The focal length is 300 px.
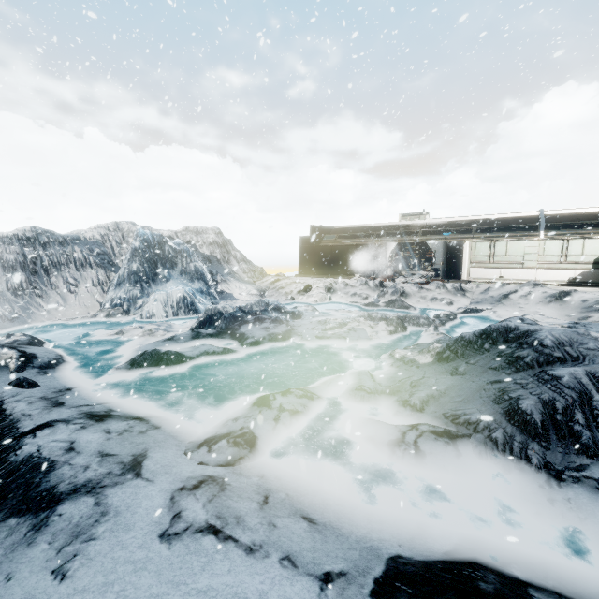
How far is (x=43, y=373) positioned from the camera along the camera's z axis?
8.47 metres

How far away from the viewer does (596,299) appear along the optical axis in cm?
1402

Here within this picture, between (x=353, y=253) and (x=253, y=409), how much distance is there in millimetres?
20660

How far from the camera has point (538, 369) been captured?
20.4 feet

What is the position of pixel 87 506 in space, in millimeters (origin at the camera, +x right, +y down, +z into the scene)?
(-2639, 2581, 3729)

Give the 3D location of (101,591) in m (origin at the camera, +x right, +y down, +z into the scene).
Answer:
(-1.85, 2.72, 2.79)

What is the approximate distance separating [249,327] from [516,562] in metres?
10.2

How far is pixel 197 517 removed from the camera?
3.61 m

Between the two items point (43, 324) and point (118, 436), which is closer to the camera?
point (118, 436)

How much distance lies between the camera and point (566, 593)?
3.00m

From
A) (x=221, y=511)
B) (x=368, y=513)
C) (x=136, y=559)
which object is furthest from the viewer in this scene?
(x=368, y=513)

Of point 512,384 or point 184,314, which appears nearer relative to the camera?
point 512,384

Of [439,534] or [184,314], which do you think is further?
[184,314]

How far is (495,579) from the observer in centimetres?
296

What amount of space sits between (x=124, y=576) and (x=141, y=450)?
85.1 inches

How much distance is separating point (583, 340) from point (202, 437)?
321 inches

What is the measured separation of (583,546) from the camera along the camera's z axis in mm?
3643

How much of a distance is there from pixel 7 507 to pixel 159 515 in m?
2.00

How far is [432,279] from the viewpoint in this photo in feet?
69.7

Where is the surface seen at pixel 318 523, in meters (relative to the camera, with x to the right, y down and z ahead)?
(0.24, 2.79, 3.73)

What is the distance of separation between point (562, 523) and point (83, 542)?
5.79 m

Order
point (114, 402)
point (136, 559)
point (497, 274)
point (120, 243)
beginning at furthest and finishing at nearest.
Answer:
point (120, 243), point (497, 274), point (114, 402), point (136, 559)

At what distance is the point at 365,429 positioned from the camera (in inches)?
231
